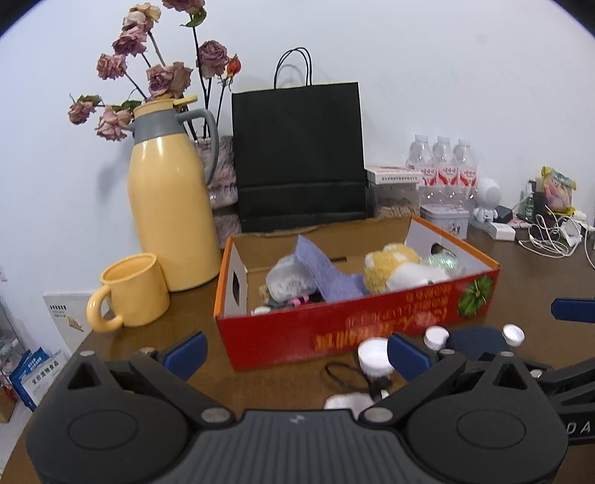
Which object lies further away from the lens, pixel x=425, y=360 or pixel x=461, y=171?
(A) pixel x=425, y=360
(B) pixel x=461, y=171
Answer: B
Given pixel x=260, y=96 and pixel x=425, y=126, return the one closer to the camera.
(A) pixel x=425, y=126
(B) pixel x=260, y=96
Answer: B
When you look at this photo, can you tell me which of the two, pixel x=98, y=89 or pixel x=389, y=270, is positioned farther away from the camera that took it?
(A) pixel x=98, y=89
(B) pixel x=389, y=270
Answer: A
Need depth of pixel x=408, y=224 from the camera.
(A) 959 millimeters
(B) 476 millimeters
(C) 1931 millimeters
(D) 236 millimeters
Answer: B
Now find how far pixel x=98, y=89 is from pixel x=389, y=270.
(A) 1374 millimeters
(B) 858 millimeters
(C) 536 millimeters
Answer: B
